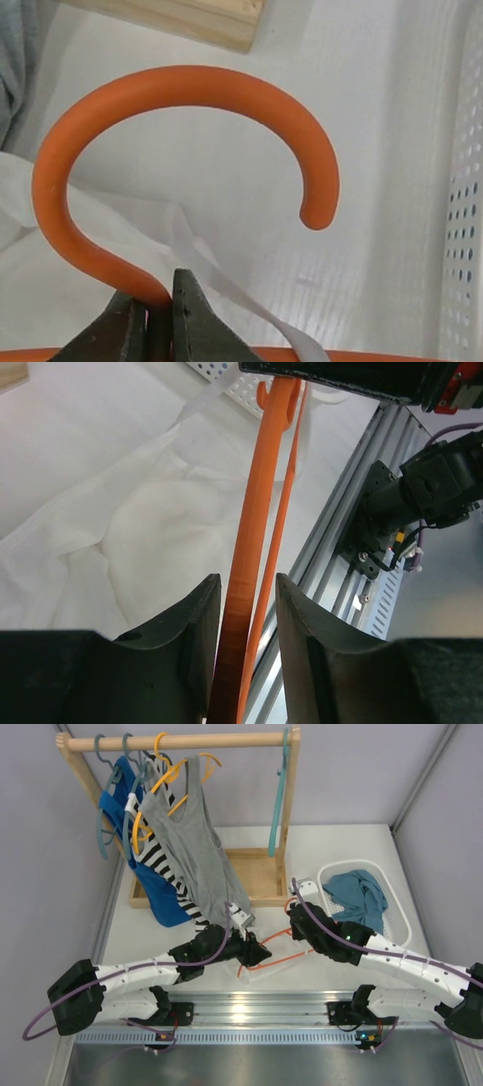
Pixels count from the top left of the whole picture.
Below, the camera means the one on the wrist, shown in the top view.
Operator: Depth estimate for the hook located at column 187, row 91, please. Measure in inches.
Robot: 3.3
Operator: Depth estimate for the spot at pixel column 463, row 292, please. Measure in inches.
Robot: 10.9
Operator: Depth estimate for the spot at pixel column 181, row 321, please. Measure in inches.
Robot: 4.0
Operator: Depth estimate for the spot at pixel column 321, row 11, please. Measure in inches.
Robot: 13.8
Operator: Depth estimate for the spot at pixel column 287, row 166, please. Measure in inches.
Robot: 13.0
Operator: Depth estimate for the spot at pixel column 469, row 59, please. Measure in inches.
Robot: 12.9
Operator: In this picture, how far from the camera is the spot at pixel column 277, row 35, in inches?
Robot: 13.5
